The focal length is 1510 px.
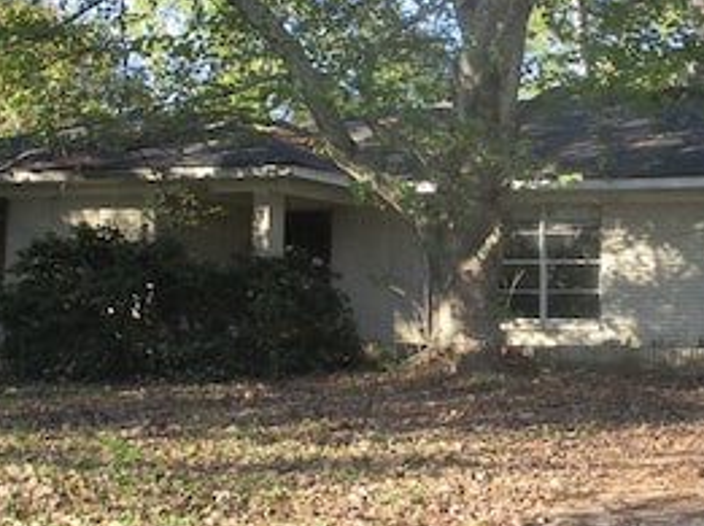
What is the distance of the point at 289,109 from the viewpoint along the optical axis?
1821 cm

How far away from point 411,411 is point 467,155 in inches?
112

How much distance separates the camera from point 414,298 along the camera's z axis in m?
20.4

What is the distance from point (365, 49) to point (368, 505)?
7904 millimetres

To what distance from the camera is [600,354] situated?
757 inches

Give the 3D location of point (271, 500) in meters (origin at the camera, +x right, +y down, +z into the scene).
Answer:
(-0.46, 1.38, 8.90)

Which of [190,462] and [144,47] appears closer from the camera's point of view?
[190,462]

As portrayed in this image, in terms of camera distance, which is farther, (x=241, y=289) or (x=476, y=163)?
(x=241, y=289)

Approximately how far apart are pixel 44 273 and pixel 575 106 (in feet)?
28.8

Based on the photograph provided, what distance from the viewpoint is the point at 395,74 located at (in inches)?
637

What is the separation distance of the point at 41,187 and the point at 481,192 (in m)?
7.84

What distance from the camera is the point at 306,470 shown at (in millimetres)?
10122

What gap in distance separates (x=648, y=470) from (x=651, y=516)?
1904 millimetres

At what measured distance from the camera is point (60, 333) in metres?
18.0

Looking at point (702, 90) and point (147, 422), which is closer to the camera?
point (147, 422)

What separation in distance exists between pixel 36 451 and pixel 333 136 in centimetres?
564

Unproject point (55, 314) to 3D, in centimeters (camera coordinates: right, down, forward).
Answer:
(-340, 59, 1797)

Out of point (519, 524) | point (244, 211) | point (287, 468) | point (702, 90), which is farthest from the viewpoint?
point (244, 211)

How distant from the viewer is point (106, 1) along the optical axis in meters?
16.8

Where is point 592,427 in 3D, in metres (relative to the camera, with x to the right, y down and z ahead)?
(2.03, 1.40, 12.69)

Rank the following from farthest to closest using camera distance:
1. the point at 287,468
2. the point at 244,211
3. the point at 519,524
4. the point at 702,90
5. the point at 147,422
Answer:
1. the point at 244,211
2. the point at 702,90
3. the point at 147,422
4. the point at 287,468
5. the point at 519,524

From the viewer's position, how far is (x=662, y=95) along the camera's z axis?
1567cm

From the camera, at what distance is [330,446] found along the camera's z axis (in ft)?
37.5
